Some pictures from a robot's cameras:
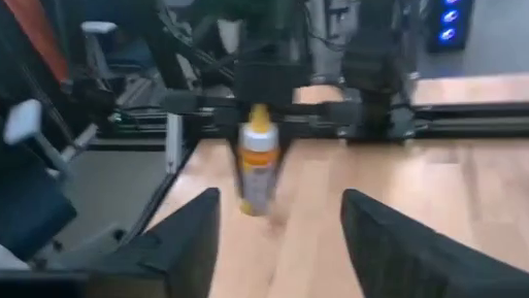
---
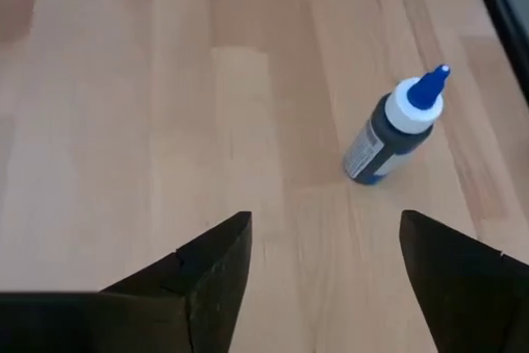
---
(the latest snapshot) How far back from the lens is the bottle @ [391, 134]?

approximately 0.192 m

